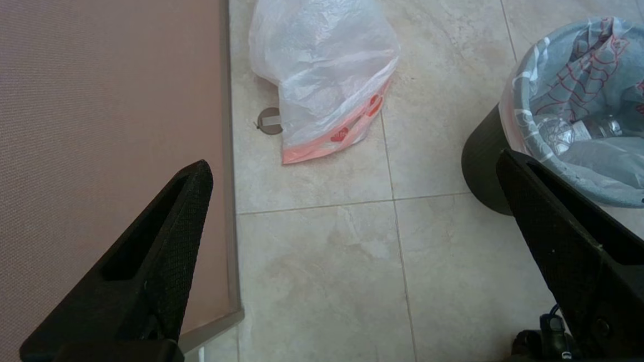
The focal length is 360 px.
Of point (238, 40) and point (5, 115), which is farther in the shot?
point (238, 40)

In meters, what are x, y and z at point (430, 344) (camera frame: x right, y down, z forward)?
(0.187, 0.283, 0.621)

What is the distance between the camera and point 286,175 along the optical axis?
2.255 ft

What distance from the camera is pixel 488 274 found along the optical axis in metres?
0.656

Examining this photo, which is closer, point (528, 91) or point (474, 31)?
point (528, 91)

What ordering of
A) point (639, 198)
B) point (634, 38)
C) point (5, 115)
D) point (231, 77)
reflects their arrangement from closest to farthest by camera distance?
point (5, 115), point (639, 198), point (634, 38), point (231, 77)

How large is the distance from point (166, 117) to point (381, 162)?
40.0 centimetres

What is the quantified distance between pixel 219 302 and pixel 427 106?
21.20 inches

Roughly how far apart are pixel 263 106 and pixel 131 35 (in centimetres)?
30.4

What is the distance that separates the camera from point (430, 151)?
0.714 metres

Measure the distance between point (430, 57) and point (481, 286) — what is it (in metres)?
0.477

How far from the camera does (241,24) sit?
2.504 ft

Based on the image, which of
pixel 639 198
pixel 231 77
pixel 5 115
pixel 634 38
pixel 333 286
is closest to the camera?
pixel 5 115

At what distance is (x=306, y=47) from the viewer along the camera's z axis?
2.009 feet

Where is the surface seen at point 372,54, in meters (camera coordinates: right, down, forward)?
(0.092, -0.236, 0.667)

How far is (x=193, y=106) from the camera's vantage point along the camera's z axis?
53.0cm

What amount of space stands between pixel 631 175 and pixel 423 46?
0.477 metres

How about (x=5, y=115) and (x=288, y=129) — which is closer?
(x=5, y=115)

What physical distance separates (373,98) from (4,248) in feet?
1.909

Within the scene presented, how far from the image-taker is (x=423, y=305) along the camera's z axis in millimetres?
638

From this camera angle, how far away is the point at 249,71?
29.12 inches

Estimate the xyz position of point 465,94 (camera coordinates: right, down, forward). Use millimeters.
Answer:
(298, -181, 750)

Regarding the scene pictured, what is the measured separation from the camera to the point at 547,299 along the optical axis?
25.52 inches
